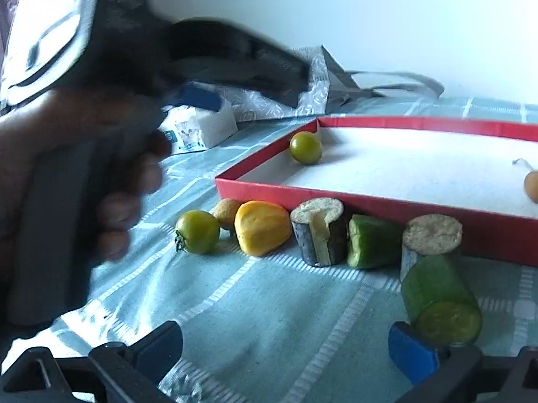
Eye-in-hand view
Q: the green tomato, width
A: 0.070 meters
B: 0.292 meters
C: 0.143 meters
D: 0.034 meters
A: D
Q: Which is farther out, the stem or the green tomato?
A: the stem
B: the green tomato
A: B
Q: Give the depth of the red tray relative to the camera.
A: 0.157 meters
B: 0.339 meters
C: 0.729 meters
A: A
